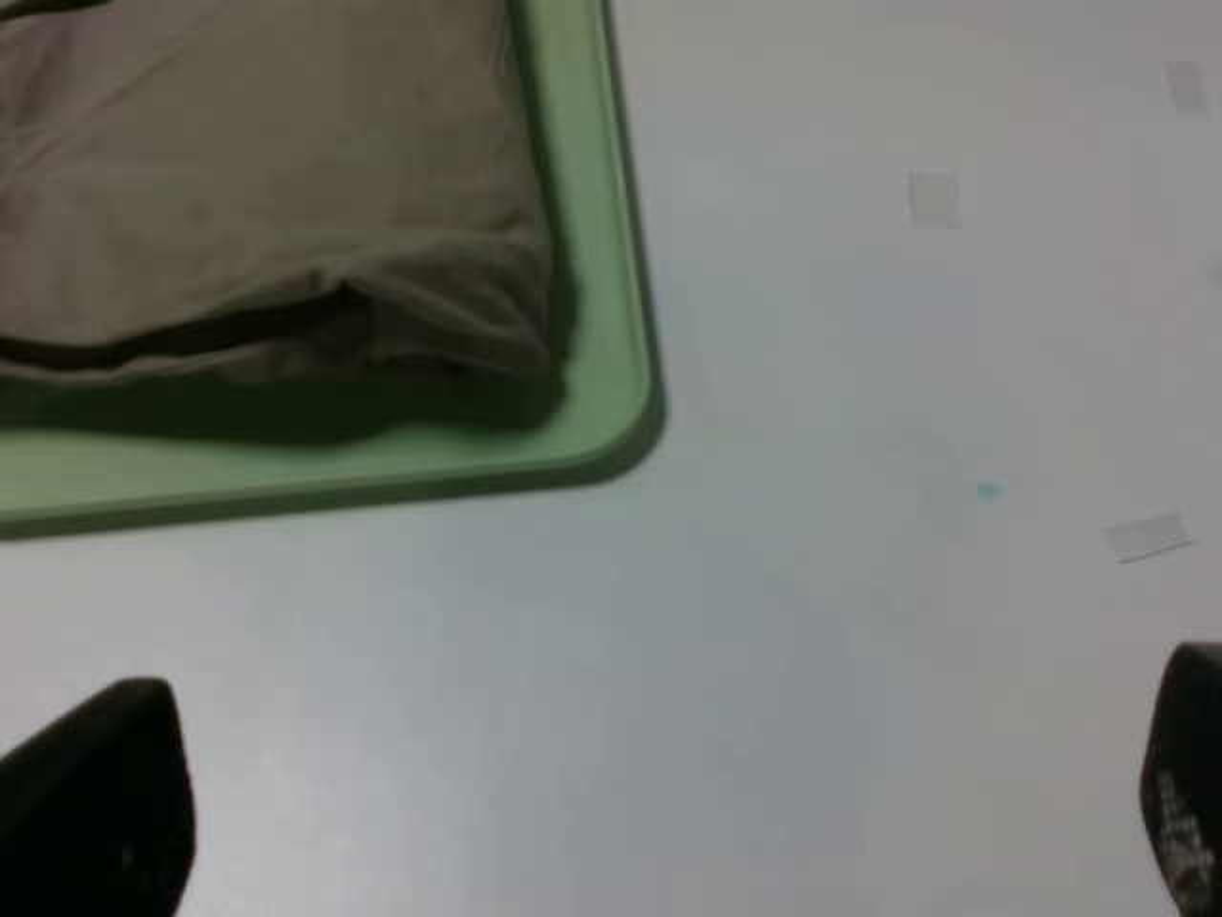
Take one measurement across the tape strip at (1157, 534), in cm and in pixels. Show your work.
True span ~ 2.6 cm
Endpoints: (1112, 547), (1184, 527)
Span in the image = sqrt((1184 - 1112)**2 + (547 - 527)**2) = 75 px
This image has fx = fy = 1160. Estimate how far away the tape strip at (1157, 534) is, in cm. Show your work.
Depth = focal length * true span / span in the image = 1160 * 2.6 / 75 = 40.2 cm
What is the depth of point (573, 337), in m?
0.43
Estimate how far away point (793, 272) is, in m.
0.45
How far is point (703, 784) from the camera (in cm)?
34.8
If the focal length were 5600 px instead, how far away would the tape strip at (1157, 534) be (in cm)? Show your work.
Depth = focal length * true span / span in the image = 5600 * 2.6 / 75 = 194.1 cm
